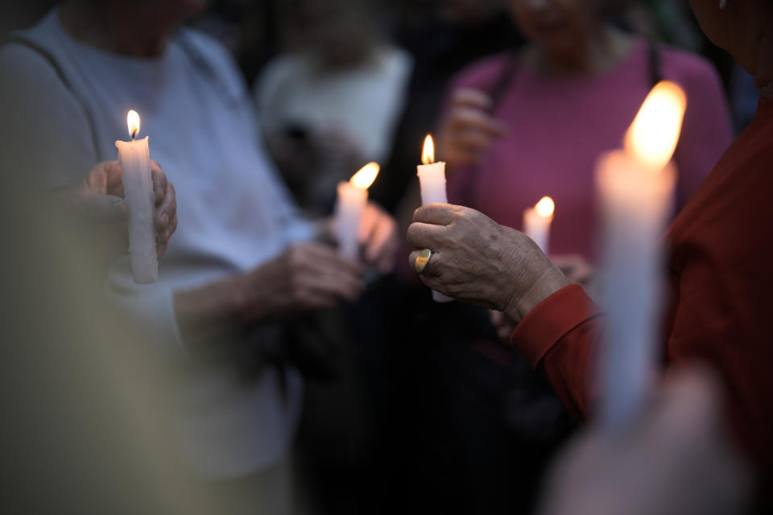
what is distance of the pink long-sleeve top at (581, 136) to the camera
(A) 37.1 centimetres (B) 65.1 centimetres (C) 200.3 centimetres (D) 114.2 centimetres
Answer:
D
